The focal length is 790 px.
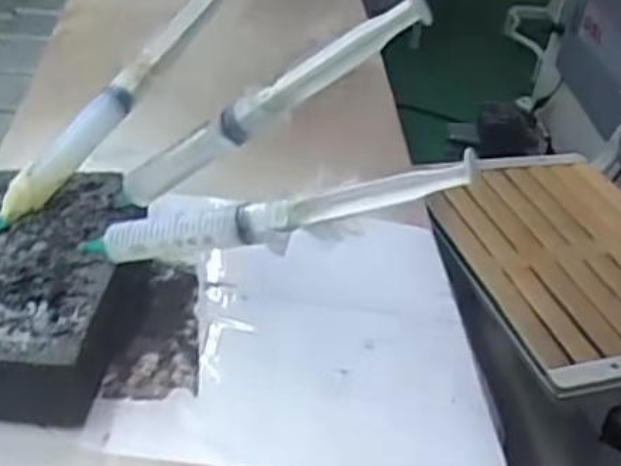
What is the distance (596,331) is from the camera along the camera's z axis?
2.717 ft

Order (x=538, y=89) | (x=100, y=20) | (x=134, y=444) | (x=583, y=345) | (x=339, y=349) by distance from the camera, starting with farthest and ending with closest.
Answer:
(x=538, y=89)
(x=583, y=345)
(x=100, y=20)
(x=339, y=349)
(x=134, y=444)

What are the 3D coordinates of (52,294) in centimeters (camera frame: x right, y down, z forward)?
(-10.3, 2.5, 31.5)

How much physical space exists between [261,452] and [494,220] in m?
0.661

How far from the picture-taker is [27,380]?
0.939 feet

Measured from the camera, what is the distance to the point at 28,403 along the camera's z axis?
0.960ft

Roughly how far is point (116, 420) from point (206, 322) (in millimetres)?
63

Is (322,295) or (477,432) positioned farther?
(322,295)

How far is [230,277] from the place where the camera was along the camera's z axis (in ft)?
1.235

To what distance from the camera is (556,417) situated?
3.114 feet

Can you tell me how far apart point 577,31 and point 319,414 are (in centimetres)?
168.2

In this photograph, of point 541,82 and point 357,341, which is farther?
point 541,82

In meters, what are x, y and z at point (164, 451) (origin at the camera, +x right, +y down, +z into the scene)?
(-0.056, 0.083, 0.301)

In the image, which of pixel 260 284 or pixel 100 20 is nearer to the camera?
pixel 260 284

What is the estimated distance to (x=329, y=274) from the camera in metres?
0.381

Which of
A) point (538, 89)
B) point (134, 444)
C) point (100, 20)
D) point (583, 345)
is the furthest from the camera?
point (538, 89)

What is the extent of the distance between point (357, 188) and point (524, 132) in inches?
68.67

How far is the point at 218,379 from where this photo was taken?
12.93 inches

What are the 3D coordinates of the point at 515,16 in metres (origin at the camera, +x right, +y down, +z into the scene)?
(0.649, -0.685, 2.505)

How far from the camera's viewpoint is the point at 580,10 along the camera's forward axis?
1.754 metres

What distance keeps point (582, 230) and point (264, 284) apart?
65.0cm

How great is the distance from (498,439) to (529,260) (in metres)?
0.575

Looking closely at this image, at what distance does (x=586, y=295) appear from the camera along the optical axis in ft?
2.805
